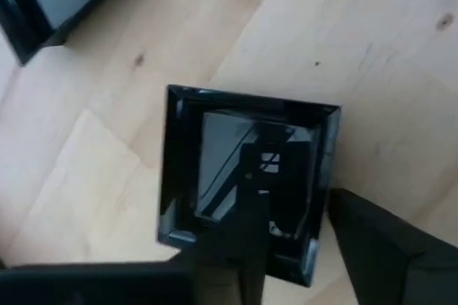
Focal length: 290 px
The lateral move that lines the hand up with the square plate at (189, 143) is 3.8 cm left.
